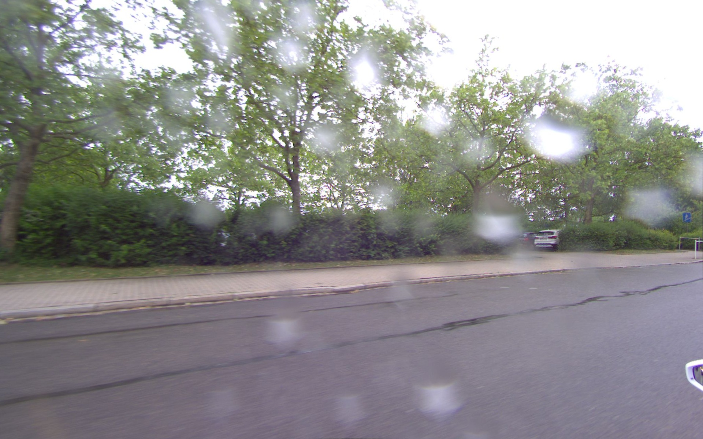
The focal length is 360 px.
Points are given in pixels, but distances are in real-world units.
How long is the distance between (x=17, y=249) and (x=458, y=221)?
16.8 metres

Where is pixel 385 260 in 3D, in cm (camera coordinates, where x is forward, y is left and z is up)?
(1475, -127, -150)

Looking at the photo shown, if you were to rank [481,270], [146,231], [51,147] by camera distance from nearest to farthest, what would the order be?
1. [146,231]
2. [481,270]
3. [51,147]

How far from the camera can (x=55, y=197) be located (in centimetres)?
1160

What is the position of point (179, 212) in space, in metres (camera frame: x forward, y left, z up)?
(12.11, 5.87, 0.33)

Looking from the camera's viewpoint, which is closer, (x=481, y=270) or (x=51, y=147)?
(x=481, y=270)

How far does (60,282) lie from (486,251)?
1742cm

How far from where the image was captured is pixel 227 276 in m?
10.4

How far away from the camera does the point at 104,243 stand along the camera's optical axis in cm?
1104

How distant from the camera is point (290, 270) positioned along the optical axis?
11.9m

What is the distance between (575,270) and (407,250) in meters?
6.65

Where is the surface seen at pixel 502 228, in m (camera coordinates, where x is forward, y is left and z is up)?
(19.14, -7.85, -0.33)

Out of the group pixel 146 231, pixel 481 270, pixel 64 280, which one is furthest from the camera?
pixel 481 270

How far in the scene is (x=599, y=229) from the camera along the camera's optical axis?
2352 cm

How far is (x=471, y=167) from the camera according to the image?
1739 cm

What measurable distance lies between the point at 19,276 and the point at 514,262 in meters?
16.7

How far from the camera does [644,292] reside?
8741mm

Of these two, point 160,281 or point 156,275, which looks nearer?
point 160,281

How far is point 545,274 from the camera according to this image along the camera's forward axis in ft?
41.3

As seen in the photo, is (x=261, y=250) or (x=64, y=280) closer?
(x=64, y=280)

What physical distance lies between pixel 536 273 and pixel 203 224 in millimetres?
11790

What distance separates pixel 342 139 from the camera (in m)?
10.9

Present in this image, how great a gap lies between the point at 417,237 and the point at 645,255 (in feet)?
46.7
